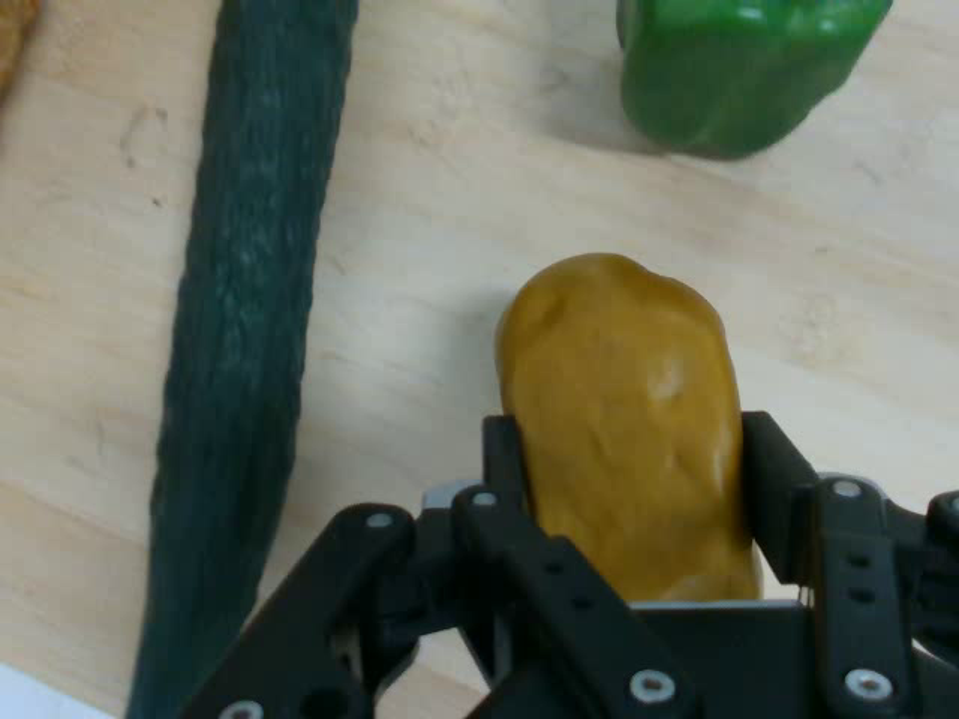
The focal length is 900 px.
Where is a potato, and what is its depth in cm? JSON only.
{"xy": [630, 421], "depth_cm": 17.7}
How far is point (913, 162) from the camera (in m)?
0.28
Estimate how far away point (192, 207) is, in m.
0.26
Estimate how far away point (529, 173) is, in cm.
28.2
